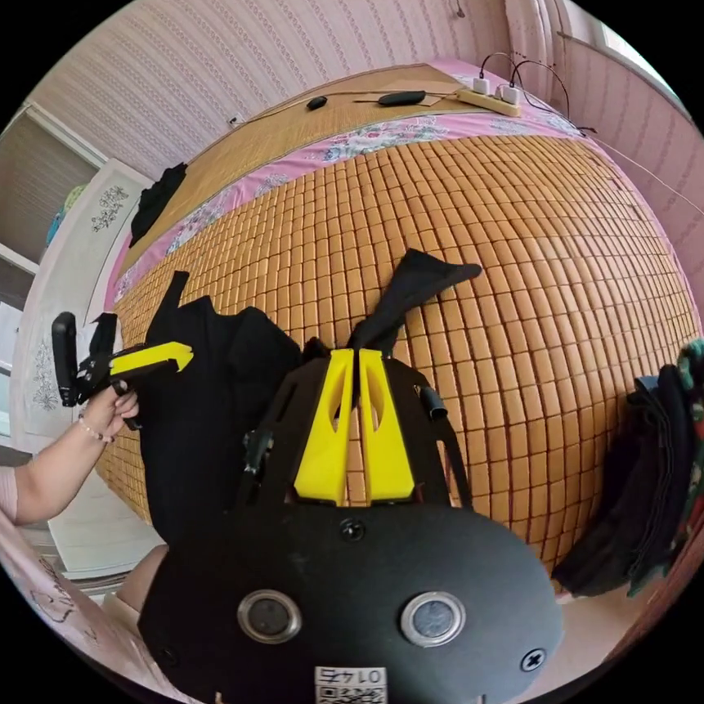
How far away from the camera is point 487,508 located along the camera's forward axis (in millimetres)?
195

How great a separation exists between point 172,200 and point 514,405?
1.440 meters

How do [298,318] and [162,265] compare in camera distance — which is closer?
[298,318]

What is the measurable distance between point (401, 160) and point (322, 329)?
14.75 inches

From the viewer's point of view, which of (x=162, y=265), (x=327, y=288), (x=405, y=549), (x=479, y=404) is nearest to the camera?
(x=405, y=549)

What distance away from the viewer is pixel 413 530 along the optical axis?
43mm

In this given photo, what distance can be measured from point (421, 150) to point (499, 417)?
50.3cm

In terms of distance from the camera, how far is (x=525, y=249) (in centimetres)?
24.5

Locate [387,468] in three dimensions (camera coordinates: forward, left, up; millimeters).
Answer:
(64, -11, -35)

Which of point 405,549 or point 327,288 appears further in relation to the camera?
point 327,288

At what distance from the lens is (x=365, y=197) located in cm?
35.5

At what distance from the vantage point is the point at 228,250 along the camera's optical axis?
1.465 feet

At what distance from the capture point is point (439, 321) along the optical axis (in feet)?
0.865

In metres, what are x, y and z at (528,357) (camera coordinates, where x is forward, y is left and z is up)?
(0.220, -0.204, -0.007)

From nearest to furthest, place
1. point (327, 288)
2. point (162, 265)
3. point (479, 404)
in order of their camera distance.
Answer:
point (479, 404) → point (327, 288) → point (162, 265)

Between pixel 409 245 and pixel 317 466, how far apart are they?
0.321 meters

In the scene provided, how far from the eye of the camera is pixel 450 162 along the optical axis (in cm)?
31.9

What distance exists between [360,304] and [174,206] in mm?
1080

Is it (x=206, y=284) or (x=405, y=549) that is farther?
(x=206, y=284)

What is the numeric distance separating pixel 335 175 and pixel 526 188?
1.222 ft

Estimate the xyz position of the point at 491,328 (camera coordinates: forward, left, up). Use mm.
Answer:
(241, -165, 28)

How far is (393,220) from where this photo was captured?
1.066ft

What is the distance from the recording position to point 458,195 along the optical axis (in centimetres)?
29.8
